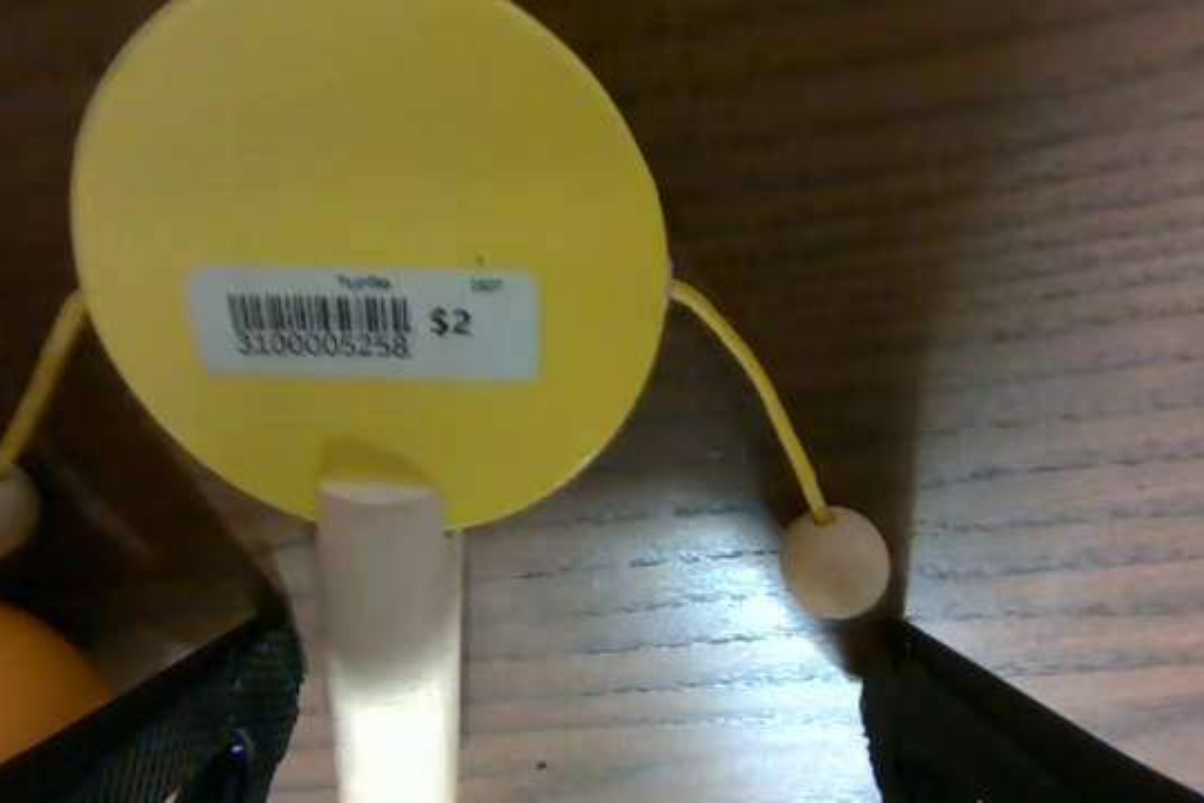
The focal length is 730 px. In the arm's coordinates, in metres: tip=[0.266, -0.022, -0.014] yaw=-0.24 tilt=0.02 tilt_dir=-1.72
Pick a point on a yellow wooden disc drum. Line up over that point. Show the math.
Yellow wooden disc drum: pixel (366, 134)
Where the gripper would land: (562, 658)
Offset right in the image ≈ -0.015 m
Offset up in the image ≈ 0.066 m
Image right, in the arm's axes = (cos(yaw), sin(yaw)) = (cos(-0.24), sin(-0.24)) = (0.971, -0.238)
Image up, in the arm's axes = (-sin(yaw), cos(yaw)) = (0.238, 0.971)
Move = offset right * image right + offset up * image up = -0.015 * (0.971, -0.238) + 0.066 * (0.238, 0.971) = (0.001, 0.068) m
Target = tip + move = (0.266, -0.022) + (0.001, 0.068) = (0.267, 0.046) m
Distance to move = sqrt(0.001^2 + 0.068^2) = 0.068 m
Lined up to begin with (within 0.02 m)? 0.068 >= 0.02, so no
